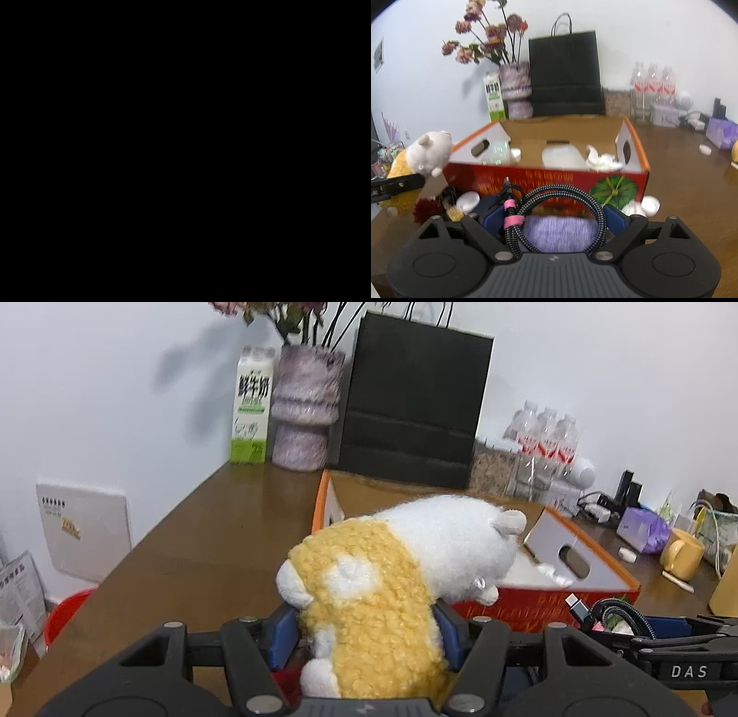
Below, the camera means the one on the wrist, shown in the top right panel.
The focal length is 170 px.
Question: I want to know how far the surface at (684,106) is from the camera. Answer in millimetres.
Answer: The surface at (684,106) has a depth from the camera of 503 millimeters.

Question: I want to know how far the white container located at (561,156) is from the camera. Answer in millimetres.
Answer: The white container located at (561,156) has a depth from the camera of 281 millimeters.

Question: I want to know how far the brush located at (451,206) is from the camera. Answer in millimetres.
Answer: The brush located at (451,206) has a depth from the camera of 241 millimeters.

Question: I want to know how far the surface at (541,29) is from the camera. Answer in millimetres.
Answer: The surface at (541,29) has a depth from the camera of 550 millimeters.

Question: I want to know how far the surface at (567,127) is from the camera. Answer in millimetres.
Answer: The surface at (567,127) has a depth from the camera of 406 millimeters.

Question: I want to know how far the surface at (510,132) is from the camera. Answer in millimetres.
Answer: The surface at (510,132) has a depth from the camera of 451 millimeters.

